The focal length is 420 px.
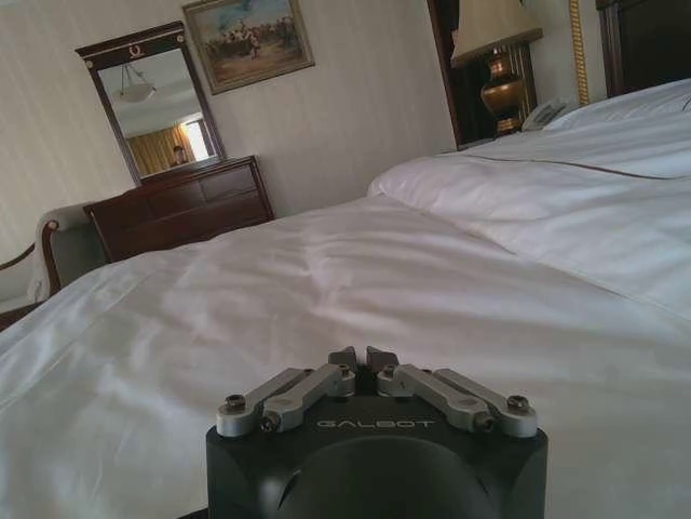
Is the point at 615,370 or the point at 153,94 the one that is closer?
the point at 615,370

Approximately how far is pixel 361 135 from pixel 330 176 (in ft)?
1.312

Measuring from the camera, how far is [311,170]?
132.10 inches

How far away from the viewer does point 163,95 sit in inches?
120.25

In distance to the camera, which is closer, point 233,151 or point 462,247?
point 462,247

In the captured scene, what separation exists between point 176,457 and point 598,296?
1.273 ft

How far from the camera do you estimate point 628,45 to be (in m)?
1.564

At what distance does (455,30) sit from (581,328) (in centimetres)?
336.7

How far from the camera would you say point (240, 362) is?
44.9 cm

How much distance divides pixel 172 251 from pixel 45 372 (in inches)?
29.53

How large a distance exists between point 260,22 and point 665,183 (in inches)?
126.61

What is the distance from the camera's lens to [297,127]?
3267mm

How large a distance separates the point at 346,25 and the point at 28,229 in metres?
2.828

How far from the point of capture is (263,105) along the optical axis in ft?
10.485

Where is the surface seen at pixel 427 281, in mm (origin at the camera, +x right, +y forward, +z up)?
(105, 521, -23)

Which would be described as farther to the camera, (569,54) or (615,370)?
(569,54)

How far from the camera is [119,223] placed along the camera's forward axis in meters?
2.811

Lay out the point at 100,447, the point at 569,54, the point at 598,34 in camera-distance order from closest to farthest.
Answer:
the point at 100,447 < the point at 598,34 < the point at 569,54

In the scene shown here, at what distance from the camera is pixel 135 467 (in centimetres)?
33.6

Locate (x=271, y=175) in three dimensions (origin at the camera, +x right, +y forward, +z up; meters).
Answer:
(-0.546, 3.319, 0.681)

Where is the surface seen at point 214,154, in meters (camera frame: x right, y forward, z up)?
(-0.957, 3.183, 0.818)

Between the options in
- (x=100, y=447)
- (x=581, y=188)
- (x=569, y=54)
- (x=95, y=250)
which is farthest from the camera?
(x=95, y=250)

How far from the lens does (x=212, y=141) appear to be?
315.7 centimetres
